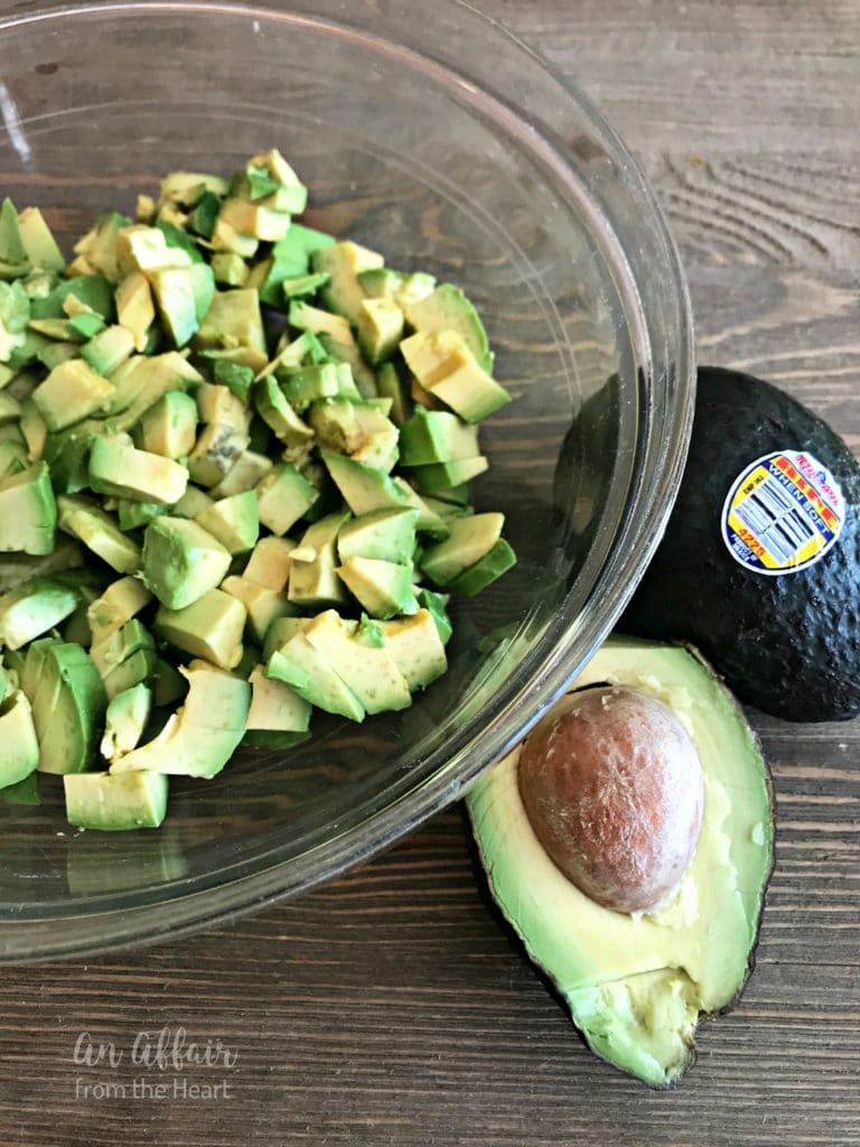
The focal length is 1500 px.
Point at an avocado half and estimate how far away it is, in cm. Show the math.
Pixel: (676, 938)
Edge pixels: (622, 1068), (673, 645)
Apparent span = √((673 − 622)² + (1068 − 645)²) = 426 px
Real span ≈ 9.1 cm
Depth = focal length × real span ÷ apparent span = 1500 × 9.1 ÷ 426 = 32.0 cm
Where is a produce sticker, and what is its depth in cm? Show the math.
Pixel: (782, 513)
Edge pixels: (741, 565), (821, 465)
Apparent span = √((821 − 741)² + (565 − 465)²) = 128 px
Real span ≈ 2.8 cm
Depth = focal length × real span ÷ apparent span = 1500 × 2.8 ÷ 128 = 32.8 cm
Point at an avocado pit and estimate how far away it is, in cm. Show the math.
Pixel: (615, 796)
Edge pixels: (589, 688), (642, 911)
Apparent span = √((642 − 589)² + (911 − 688)²) = 229 px
Real span ≈ 4.9 cm
Depth = focal length × real span ÷ apparent span = 1500 × 4.9 ÷ 229 = 32.1 cm
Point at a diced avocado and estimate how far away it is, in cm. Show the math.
Pixel: (195, 727)
Edge pixels: (124, 773), (243, 681)
Apparent span = √((243 − 124)² + (773 − 681)²) = 150 px
Real span ≈ 3.2 cm
Depth = focal length × real span ÷ apparent span = 1500 × 3.2 ÷ 150 = 32.0 cm
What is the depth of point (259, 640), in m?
0.34
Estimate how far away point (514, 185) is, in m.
0.37
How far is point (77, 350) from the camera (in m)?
0.35
